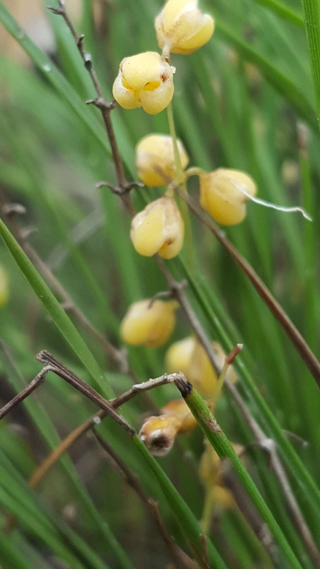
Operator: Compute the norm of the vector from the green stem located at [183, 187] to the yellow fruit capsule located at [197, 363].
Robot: 1.2 centimeters
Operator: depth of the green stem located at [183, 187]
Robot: 4.4 centimeters
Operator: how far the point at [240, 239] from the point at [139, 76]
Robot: 2.6 centimeters
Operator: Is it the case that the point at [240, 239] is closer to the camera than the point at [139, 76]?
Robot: no
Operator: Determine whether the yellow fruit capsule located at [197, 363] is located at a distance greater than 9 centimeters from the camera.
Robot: no
